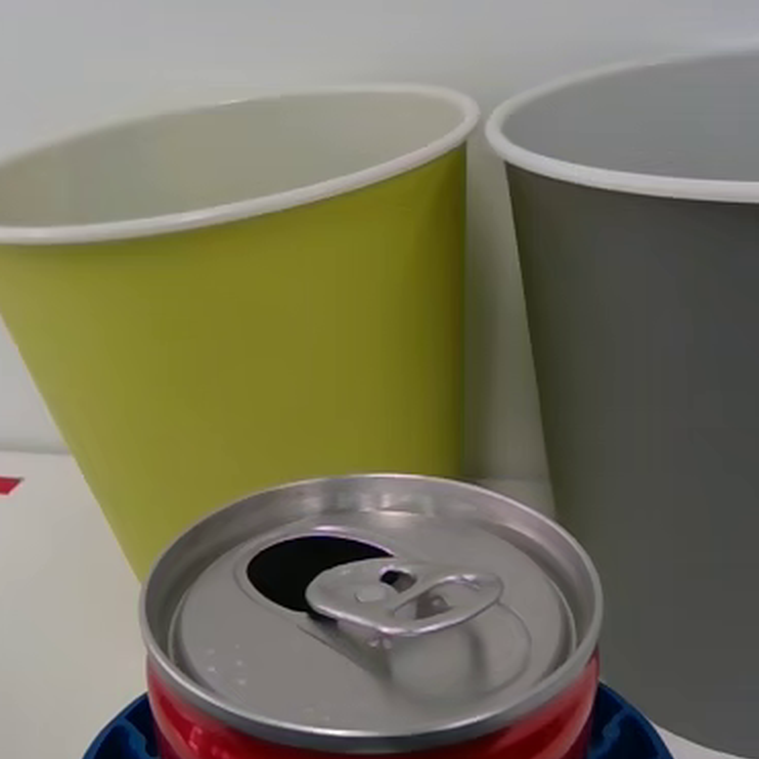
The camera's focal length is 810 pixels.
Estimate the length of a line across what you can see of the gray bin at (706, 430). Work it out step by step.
Real size ≈ 27.8 cm
Edge pixels: (678, 60), (678, 735)
Size in the image = 735 - 60 = 675 px
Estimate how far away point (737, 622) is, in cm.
27.1
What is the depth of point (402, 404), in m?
0.302
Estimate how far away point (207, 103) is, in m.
0.416
